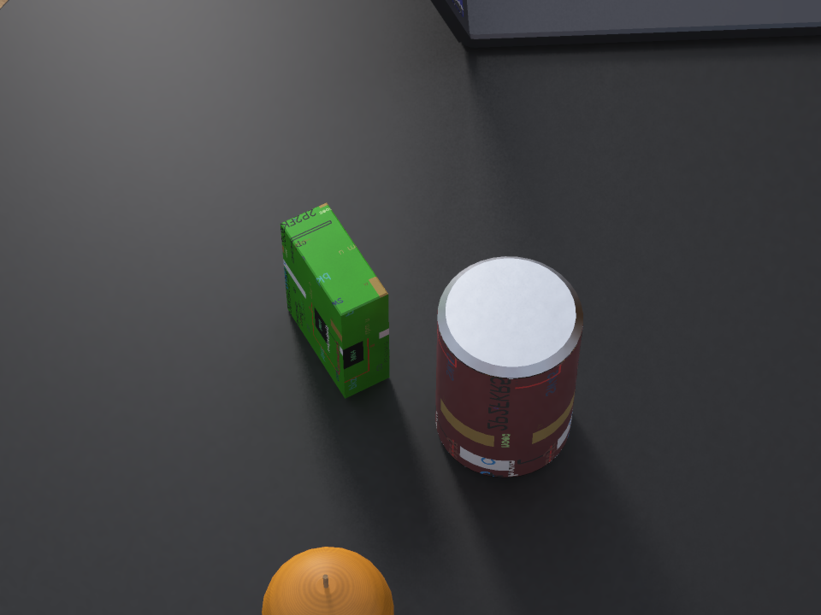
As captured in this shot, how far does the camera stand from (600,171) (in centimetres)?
126.6

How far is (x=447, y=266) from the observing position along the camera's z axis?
1.228m

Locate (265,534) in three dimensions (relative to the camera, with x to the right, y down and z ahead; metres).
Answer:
(-0.077, 0.120, 1.132)

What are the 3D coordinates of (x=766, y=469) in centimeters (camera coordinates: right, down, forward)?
(19.3, 8.8, 115.4)

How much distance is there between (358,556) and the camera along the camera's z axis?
1.069m

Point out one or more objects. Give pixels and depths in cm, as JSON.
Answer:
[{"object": "can", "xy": [506, 366], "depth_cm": 106.1}]

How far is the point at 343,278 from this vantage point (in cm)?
112.1

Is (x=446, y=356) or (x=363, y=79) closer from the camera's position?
(x=446, y=356)

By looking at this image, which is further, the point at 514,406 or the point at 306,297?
the point at 306,297

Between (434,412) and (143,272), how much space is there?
0.191 metres

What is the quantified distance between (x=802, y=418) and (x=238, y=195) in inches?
13.84

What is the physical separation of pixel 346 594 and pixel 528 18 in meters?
0.431

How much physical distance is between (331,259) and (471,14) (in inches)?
10.19

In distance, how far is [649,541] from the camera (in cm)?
112.9

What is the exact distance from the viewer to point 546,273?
109.1 cm

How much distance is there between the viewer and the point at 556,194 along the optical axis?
1257 mm

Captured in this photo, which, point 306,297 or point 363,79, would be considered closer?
point 306,297

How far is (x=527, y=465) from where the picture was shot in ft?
3.738
